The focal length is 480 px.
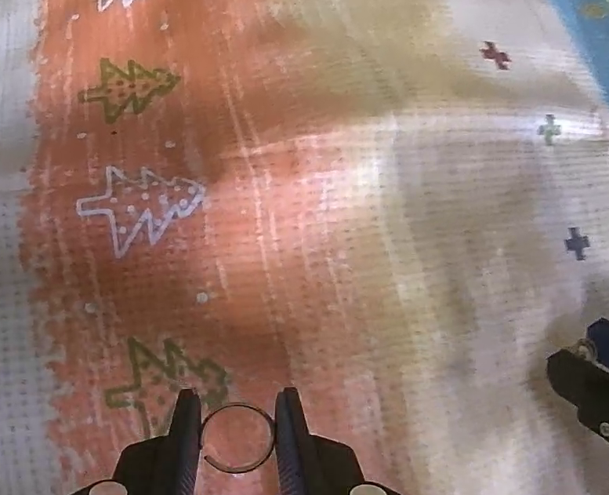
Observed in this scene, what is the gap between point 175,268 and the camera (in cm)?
16.2

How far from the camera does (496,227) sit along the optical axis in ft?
0.653

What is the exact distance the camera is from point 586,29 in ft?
0.918

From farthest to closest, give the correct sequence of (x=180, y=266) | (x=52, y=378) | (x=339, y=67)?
(x=339, y=67) > (x=180, y=266) > (x=52, y=378)

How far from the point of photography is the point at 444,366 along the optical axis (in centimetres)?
17.4

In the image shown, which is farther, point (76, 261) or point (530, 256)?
point (530, 256)

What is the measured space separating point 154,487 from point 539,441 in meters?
0.164

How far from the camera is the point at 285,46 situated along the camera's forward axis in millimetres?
206

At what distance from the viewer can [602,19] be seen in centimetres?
29.2

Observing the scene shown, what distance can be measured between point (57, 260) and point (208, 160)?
64 millimetres

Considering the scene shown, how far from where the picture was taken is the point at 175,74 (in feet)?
0.636

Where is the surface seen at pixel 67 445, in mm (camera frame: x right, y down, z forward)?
(-75, 63, 131)

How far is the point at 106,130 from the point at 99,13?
0.072 meters

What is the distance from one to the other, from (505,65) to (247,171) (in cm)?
16.5

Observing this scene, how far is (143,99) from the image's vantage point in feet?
0.613

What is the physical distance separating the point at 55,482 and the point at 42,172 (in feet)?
0.358

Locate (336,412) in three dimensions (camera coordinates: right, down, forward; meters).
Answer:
(0.012, 0.057, 0.160)

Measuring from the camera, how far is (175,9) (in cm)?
20.7

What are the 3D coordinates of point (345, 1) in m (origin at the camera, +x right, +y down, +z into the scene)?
(0.025, -0.127, 0.227)

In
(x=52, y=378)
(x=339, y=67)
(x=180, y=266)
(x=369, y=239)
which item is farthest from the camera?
(x=339, y=67)

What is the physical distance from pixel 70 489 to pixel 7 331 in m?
0.058

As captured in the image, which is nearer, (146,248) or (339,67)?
(146,248)
